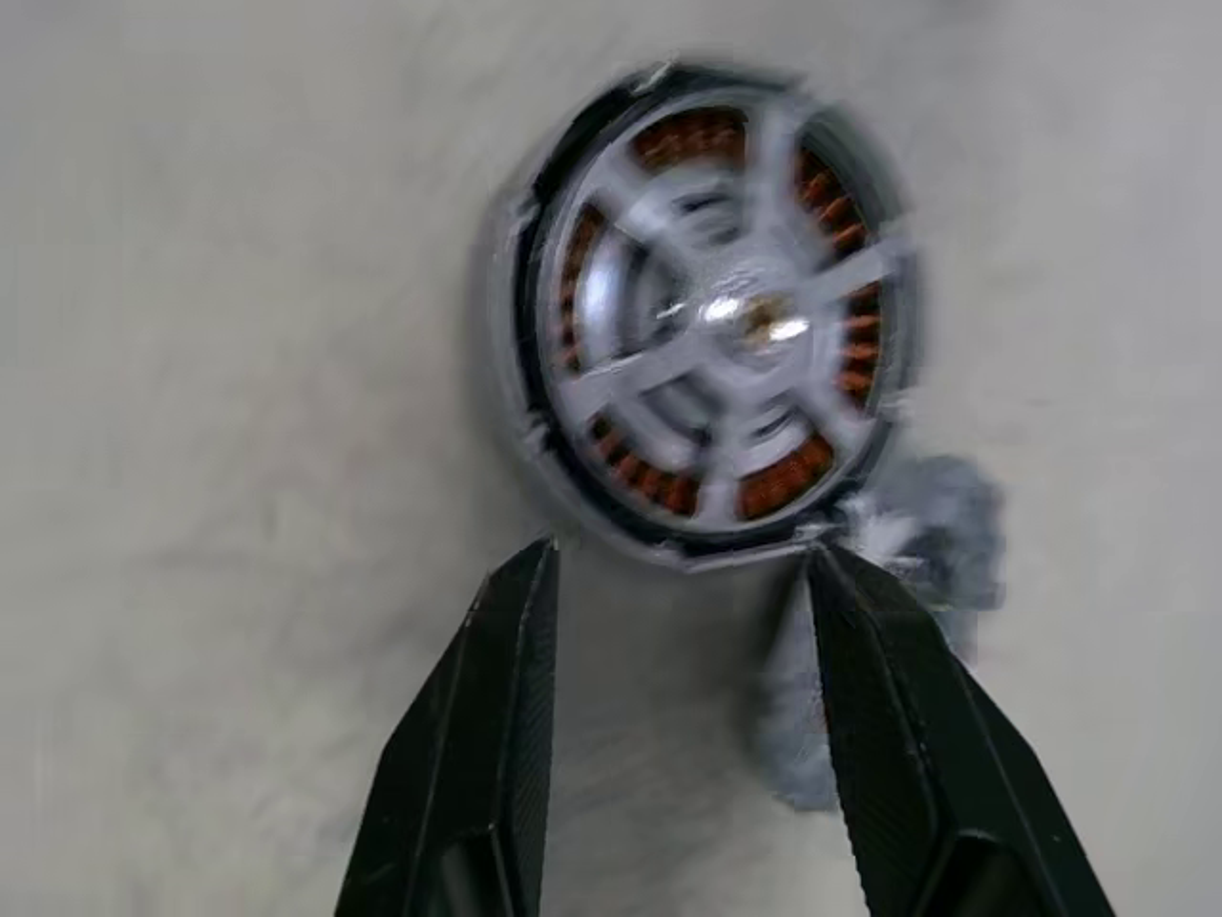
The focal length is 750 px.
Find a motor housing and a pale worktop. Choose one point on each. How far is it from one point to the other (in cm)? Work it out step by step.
Motor housing: pixel (573, 488), depth ≈ 13.9 cm
Pale worktop: pixel (228, 383), depth ≈ 12.3 cm
Gap across the image ≈ 5.9 cm
Depth gap = 13.9 − 12.3 = 1.6 cm
Distance = √(gap across the image² + depth gap²) = √(5.9² + 1.6²) = 6.1 cm
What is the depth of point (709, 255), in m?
0.139
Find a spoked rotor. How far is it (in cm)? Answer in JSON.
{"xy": [716, 325], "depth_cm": 13.8}
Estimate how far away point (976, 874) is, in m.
0.063
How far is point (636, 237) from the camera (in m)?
0.136
